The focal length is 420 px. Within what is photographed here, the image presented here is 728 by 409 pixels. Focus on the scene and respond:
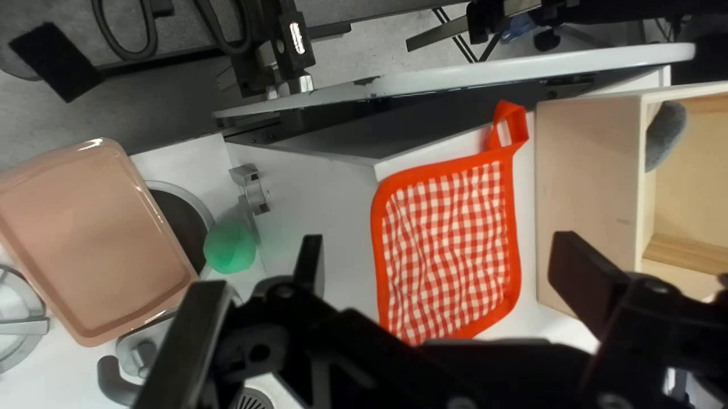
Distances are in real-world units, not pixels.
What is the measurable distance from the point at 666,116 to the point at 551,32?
131.7cm

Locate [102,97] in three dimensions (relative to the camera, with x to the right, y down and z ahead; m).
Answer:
(-0.518, -0.213, 0.831)

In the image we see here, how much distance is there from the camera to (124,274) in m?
0.499

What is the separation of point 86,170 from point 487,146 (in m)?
0.442

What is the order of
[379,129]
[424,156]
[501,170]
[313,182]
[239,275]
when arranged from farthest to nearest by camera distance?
[239,275] → [379,129] → [313,182] → [501,170] → [424,156]

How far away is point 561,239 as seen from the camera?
0.147 meters

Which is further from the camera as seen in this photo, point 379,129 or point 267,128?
point 267,128

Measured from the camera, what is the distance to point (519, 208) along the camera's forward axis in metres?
0.254

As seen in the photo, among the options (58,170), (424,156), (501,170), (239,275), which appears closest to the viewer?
(424,156)

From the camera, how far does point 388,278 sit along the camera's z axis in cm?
21.3

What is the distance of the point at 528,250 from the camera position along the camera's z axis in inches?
10.36

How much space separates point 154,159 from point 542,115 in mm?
437

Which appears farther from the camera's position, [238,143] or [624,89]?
[238,143]

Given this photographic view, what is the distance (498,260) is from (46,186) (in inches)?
18.58

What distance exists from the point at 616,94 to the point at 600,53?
1.57 inches

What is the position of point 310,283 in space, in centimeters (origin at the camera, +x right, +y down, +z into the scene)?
(-1.5, 2.2, 11.7)

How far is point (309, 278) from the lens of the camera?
0.392 feet

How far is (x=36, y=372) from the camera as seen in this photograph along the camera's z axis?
47.8 cm

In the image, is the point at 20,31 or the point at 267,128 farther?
the point at 267,128

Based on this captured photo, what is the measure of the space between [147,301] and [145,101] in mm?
517

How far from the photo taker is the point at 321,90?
24.3cm

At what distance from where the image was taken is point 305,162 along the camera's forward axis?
28.7 centimetres

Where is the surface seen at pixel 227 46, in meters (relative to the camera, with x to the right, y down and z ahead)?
(-0.090, -0.105, 0.276)
